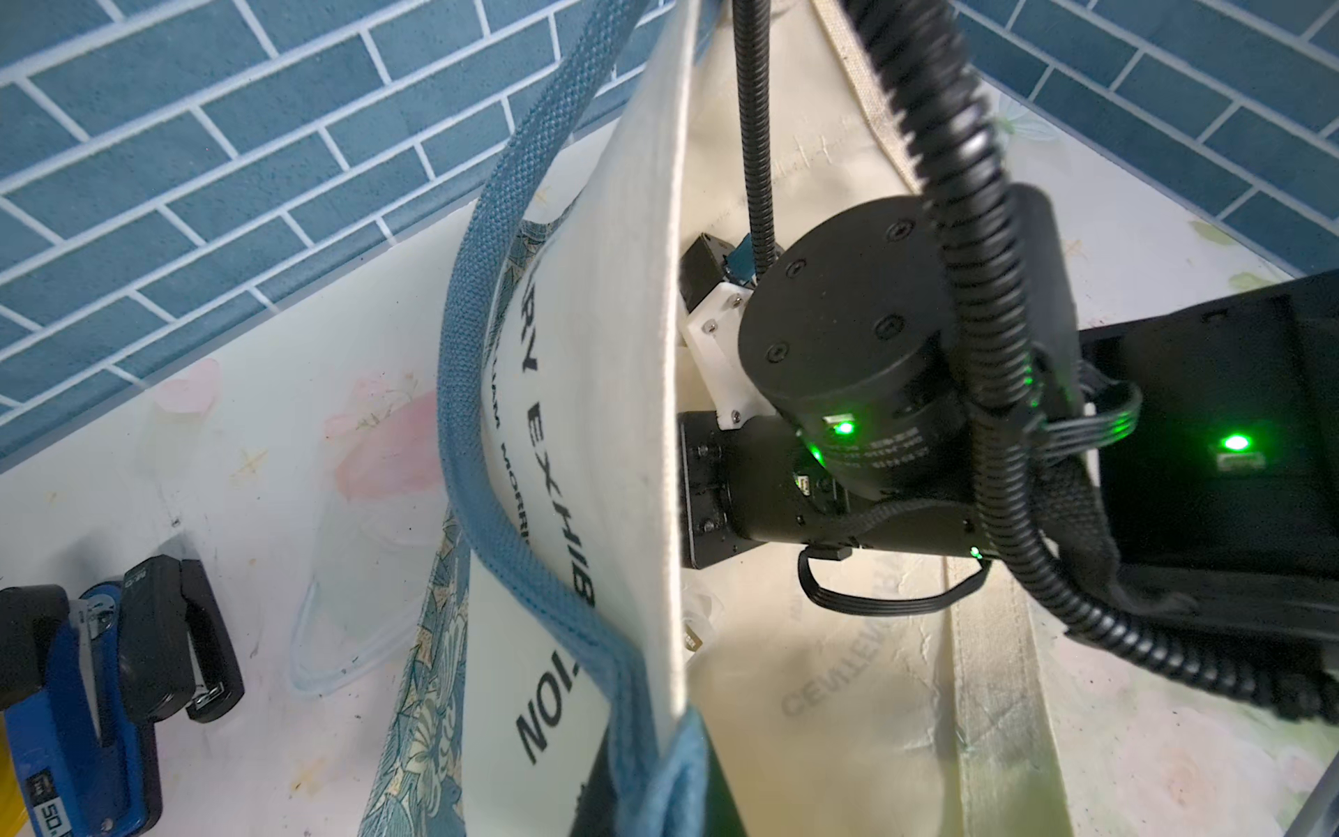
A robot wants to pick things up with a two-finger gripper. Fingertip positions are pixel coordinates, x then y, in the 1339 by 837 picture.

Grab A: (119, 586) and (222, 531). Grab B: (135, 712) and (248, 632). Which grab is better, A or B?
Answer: B

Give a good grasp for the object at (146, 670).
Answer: [[159, 733], [248, 675]]

